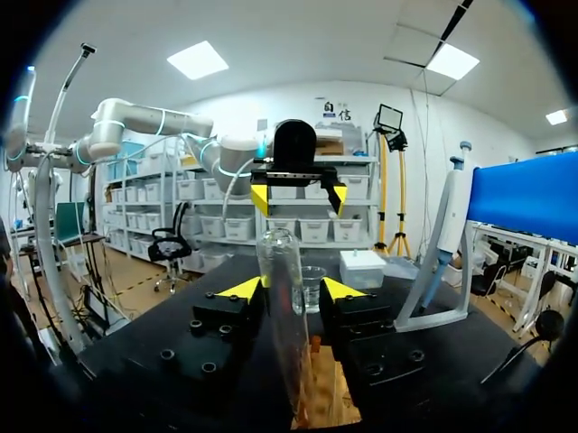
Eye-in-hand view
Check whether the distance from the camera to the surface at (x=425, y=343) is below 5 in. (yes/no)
no
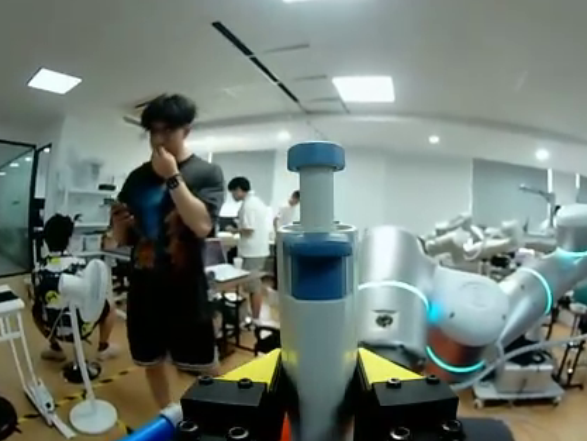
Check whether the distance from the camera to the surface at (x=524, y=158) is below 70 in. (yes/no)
no
